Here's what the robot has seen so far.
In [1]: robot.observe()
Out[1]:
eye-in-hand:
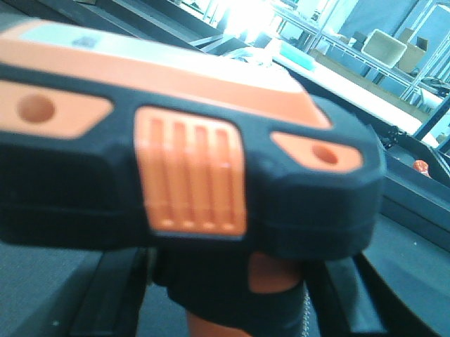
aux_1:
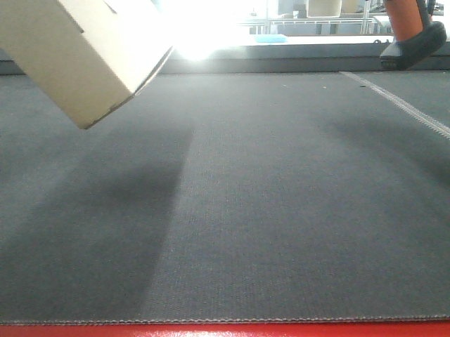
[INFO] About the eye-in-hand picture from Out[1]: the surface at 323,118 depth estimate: 70 mm.
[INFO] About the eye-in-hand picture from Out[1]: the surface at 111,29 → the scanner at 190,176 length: 791 mm.
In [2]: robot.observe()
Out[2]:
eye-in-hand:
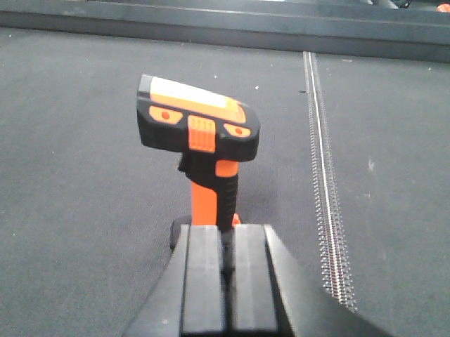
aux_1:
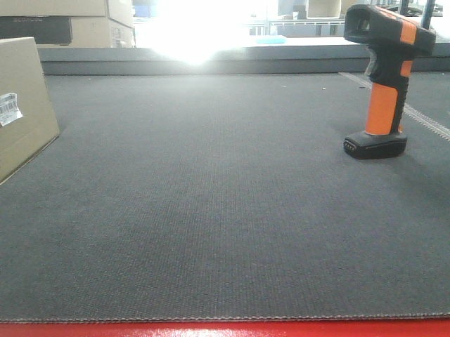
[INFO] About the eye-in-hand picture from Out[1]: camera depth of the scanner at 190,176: 57 mm.
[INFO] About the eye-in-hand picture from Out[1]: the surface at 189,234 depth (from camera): 61 mm.
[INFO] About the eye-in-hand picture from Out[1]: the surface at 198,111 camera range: 62 mm.
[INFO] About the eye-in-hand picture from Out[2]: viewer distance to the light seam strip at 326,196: 438 mm.
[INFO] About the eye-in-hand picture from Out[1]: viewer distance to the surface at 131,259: 88 mm.
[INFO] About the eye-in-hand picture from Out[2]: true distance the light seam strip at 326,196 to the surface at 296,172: 54 mm.
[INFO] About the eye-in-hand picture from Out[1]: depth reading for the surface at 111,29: 758 mm.
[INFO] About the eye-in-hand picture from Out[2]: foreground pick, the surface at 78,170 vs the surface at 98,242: The surface at 98,242.
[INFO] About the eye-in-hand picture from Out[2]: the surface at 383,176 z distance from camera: 473 mm.
